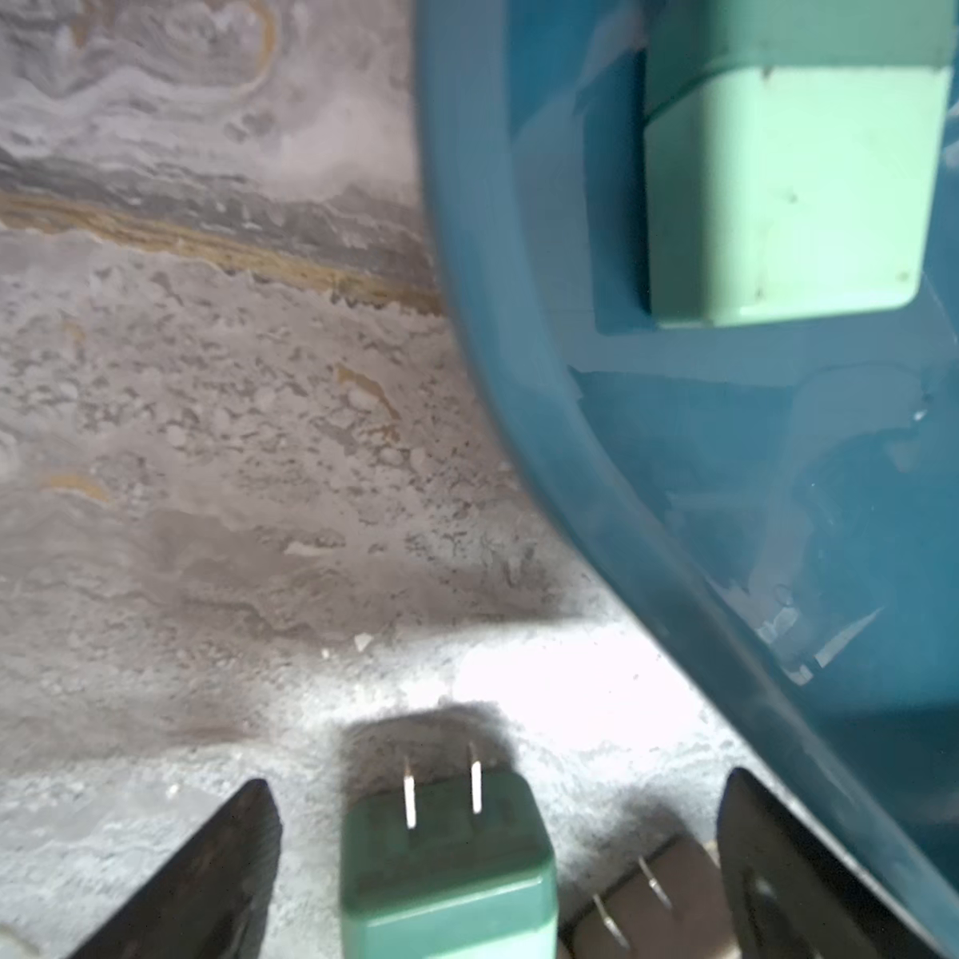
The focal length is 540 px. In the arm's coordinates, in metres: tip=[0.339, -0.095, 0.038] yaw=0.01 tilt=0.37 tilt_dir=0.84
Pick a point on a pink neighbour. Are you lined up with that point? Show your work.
Pink neighbour: at (642, 905)
Where the gripper would land: (472, 710)
Gap right in the picture ≈ 0.041 m
Gap up in the picture ≈ -0.053 m
Picture right, in the arm's axes = (cos(yaw), sin(yaw)) = (cos(0.01), sin(0.01)) = (1.000, 0.010)
Picture up, in the arm's axes = (-sin(yaw), cos(yaw)) = (-0.010, 1.000)
Move = gap right × picture right + gap up × picture up = 0.041 × (1.000, 0.010) + (-0.053) × (-0.010, 1.000) = (0.042, -0.053) m
Goal = tip + move = (0.339, -0.095) + (0.042, -0.053) = (0.381, -0.148) m
Distance to move = √(0.042² + (-0.053)²) = 0.068 m
Lined up (within 0.02 m)? 0.068 ≥ 0.02, so no
